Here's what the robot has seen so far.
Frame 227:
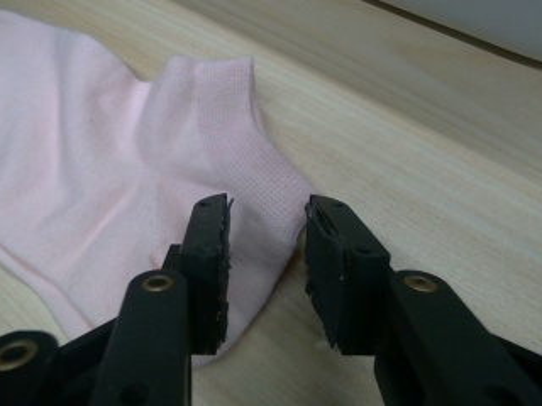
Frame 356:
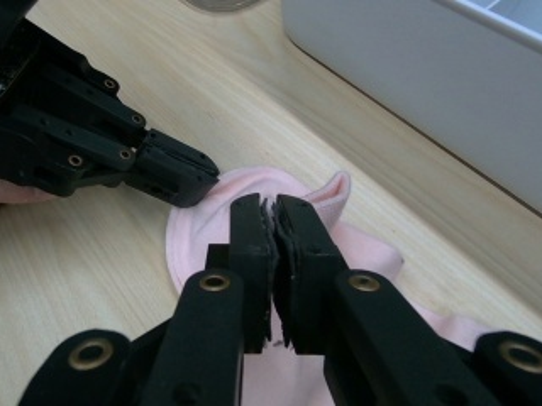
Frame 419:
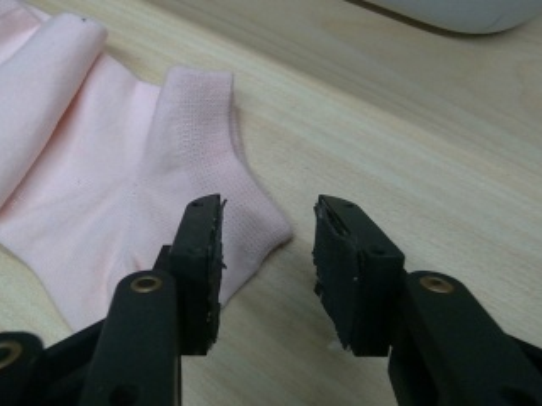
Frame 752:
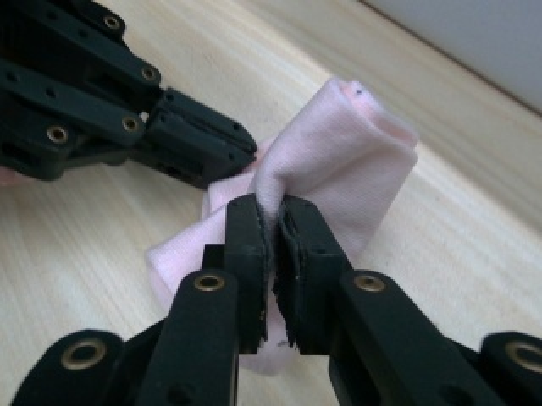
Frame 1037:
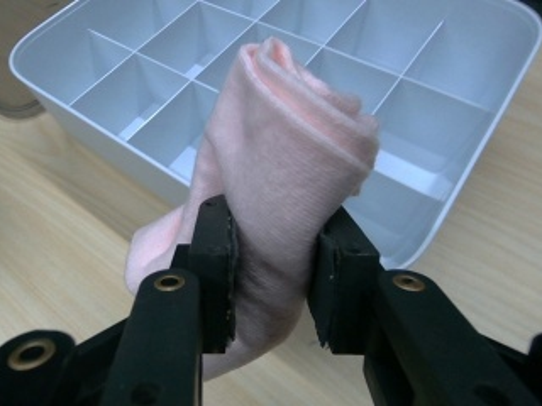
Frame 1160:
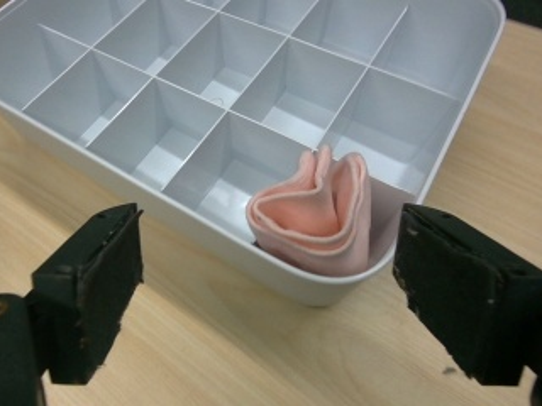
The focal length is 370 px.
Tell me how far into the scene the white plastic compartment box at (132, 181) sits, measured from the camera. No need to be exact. about 183 mm
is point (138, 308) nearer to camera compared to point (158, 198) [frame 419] yep
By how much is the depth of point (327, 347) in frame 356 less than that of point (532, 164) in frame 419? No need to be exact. 56 mm
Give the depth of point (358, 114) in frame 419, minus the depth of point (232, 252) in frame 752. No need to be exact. 69 mm
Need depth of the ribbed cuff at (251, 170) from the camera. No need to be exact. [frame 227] about 99 mm
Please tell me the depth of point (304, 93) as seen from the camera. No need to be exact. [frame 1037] about 76 mm
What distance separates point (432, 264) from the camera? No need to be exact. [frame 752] about 139 mm
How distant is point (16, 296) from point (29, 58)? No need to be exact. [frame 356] about 114 mm
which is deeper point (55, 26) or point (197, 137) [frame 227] point (55, 26)
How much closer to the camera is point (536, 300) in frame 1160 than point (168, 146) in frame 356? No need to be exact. 103 mm
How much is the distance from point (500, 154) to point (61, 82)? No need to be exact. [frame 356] about 201 mm
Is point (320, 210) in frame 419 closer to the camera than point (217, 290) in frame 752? nope
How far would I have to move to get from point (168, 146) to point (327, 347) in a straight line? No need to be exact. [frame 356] about 126 mm
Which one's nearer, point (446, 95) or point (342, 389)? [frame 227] point (342, 389)
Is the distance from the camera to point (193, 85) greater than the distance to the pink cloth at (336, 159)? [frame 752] yep
